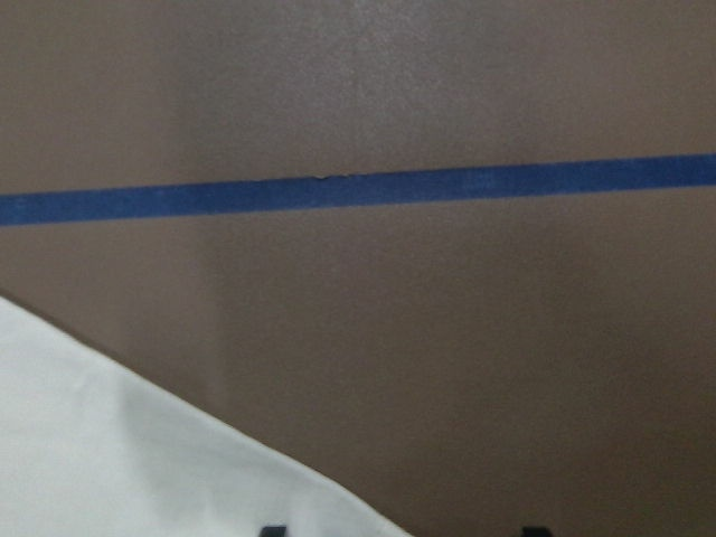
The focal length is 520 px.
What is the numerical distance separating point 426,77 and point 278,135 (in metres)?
0.051

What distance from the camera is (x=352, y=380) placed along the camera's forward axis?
0.159 meters

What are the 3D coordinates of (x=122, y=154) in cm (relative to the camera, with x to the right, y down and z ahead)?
(-7.6, -3.6, 16.5)

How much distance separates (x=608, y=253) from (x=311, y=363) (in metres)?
0.098

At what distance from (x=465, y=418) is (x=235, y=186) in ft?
0.334

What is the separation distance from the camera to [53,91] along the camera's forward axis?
6.57 inches

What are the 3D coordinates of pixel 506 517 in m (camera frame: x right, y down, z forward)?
(0.044, 0.076, 0.156)

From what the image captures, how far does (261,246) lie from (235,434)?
58 millimetres

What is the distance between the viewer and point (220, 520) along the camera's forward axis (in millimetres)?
156

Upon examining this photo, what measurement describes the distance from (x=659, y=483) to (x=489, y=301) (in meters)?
0.075

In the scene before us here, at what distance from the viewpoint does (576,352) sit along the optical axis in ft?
0.520

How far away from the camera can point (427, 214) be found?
0.532 ft

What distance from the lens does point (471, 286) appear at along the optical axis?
161 mm

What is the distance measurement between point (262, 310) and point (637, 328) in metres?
0.116

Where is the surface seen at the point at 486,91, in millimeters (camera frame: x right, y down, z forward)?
(40, -56, 164)

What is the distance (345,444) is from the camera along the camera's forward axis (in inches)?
6.23

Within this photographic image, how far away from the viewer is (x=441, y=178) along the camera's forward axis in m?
0.163

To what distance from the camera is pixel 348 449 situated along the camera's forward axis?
0.158m
